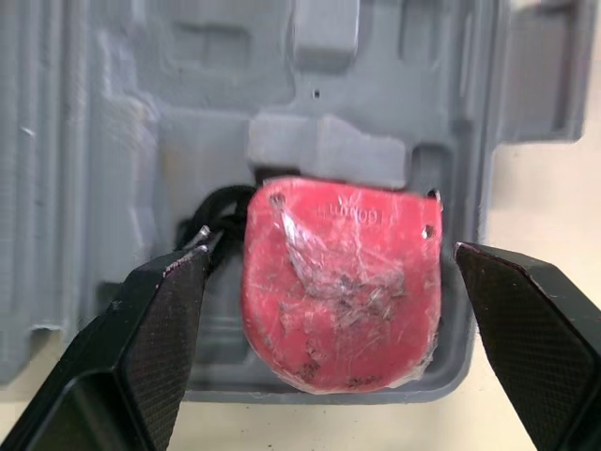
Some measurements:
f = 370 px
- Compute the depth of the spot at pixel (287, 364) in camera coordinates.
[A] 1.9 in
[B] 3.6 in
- B
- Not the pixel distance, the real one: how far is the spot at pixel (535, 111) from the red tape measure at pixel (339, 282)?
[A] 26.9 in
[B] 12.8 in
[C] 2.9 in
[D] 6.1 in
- C
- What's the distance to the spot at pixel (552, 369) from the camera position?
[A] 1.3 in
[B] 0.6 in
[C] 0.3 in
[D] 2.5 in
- D
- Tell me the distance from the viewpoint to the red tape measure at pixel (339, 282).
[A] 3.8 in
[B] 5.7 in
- A
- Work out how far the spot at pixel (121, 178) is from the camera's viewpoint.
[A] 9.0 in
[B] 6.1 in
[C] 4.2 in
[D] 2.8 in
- C
